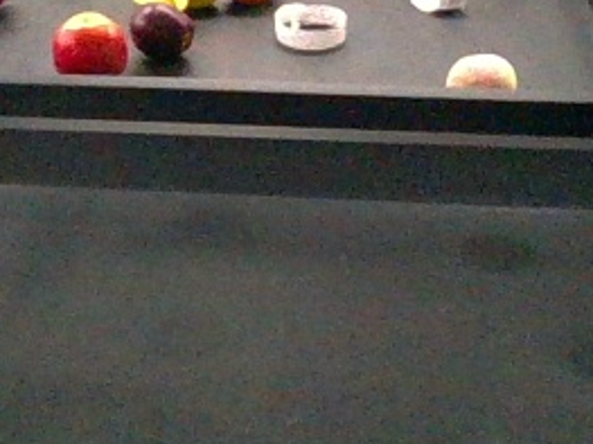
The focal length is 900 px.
Estimate the real-world distance between the spot at (418,431) and the spot at (524,80). Answer: Around 22.7 inches
Nearer to camera: the spot at (364,438), or the spot at (34,66)? Answer: The spot at (364,438)
Which is closest to the camera between the spot at (167,269) and the spot at (235,5)? Answer: The spot at (167,269)
The spot at (388,68) is how far from the camera? Answer: Around 44.5 inches
What is the range offset of the spot at (524,80) behind the spot at (418,431)? Answer: Around 17.3 inches
